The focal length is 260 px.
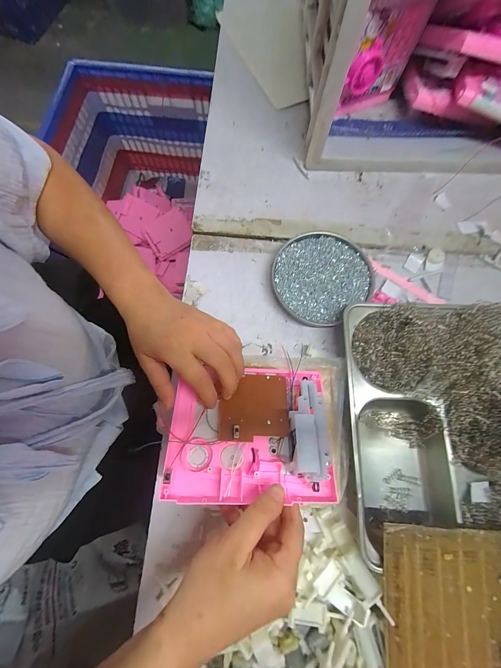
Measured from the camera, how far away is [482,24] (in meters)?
0.34

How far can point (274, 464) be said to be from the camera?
262mm

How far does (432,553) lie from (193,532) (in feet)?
0.80

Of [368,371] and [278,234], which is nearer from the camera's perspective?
[368,371]

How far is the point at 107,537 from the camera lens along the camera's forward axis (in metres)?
0.79

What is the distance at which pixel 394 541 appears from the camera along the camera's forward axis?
256 millimetres

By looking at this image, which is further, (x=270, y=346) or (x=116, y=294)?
(x=270, y=346)

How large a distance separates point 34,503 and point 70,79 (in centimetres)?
128.1

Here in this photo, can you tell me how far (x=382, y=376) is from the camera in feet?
1.01

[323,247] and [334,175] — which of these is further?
[334,175]

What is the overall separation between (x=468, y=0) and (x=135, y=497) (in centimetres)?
79.3

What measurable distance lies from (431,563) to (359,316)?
25.7 centimetres

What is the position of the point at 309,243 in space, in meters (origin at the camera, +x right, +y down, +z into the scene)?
(0.084, -0.128, 0.369)

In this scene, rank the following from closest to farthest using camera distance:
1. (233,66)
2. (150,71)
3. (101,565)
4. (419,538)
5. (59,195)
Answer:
(419,538) → (59,195) → (233,66) → (101,565) → (150,71)

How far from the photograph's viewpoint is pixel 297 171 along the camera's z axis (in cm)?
41.7

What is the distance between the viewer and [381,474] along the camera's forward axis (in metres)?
0.31

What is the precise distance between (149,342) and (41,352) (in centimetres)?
8.5

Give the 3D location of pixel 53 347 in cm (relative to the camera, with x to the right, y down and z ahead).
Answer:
(-17.4, 1.2, 23.1)

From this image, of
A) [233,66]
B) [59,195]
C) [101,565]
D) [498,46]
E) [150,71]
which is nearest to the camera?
[59,195]

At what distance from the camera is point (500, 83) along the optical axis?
37.7 centimetres

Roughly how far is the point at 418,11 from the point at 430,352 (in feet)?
1.38

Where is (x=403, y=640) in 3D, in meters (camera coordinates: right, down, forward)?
(0.144, 0.289, 0.245)

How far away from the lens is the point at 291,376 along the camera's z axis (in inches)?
11.94
